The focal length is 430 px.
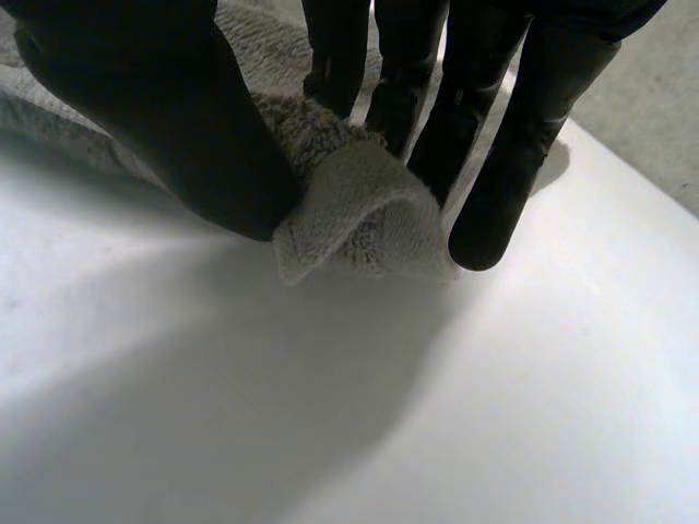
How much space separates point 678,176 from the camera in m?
0.50

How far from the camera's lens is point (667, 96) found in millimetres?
481

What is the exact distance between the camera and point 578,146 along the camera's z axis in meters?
0.48

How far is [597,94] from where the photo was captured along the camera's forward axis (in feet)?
1.71

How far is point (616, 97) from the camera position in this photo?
51.1 cm

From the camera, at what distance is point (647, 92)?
49.0 cm

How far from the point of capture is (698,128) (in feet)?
1.55
